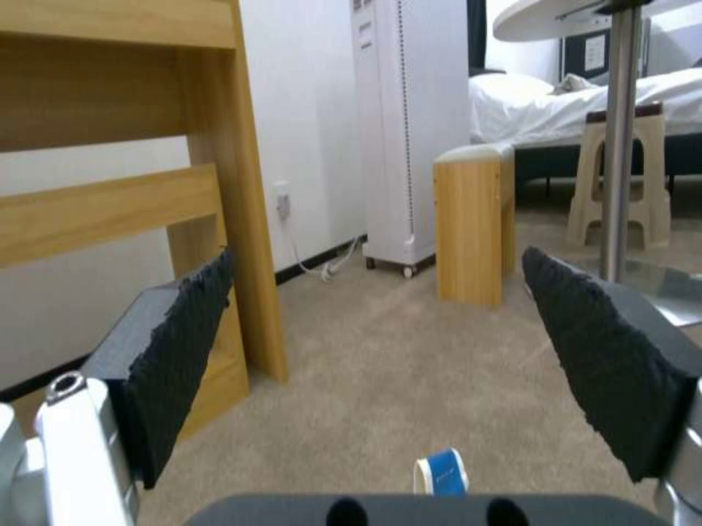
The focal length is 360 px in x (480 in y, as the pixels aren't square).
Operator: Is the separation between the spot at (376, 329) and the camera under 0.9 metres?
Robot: No.
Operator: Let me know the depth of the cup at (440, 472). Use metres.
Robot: About 0.609 metres.
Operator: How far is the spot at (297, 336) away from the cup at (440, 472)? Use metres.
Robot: About 0.700 metres.
